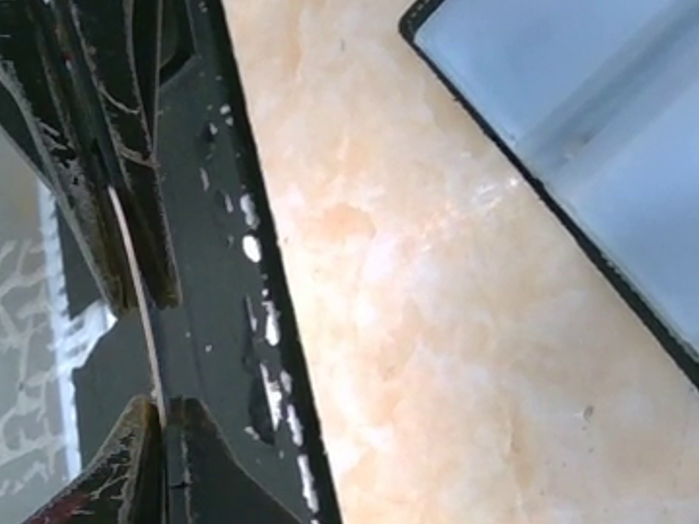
Along the camera's viewing axis, the surface at x=20, y=472 is 37.2 cm out.
The surface at x=540, y=495 sits 23.9 cm from the camera.
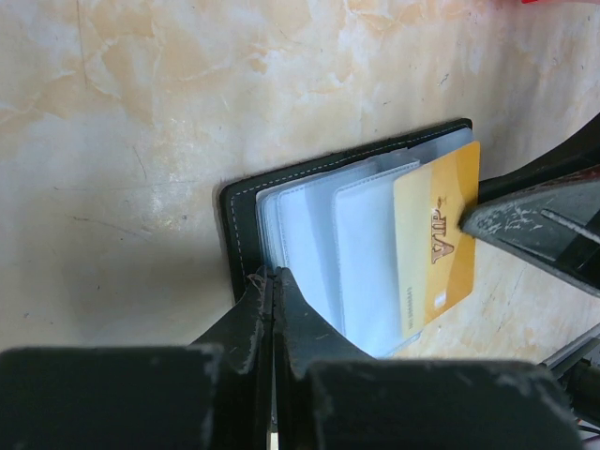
Along the camera's viewing axis, the surface at x=395, y=258 is 17.9 cm out.
The surface at x=172, y=176 sits 12.2 cm from the camera.
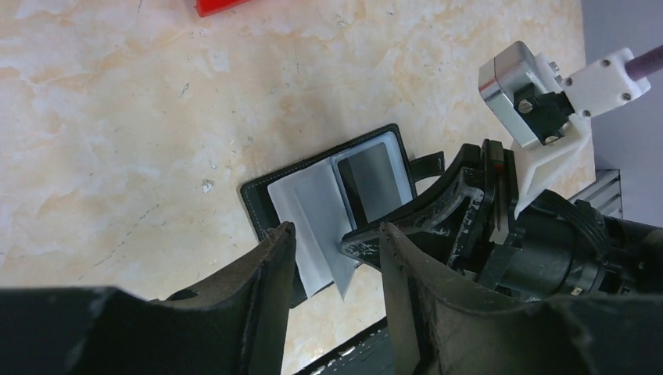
Along the camera's viewing axis, the surface at x=411, y=277 is 8.9 cm out.
The surface at x=423, y=151 sits 33.7 cm from the camera.
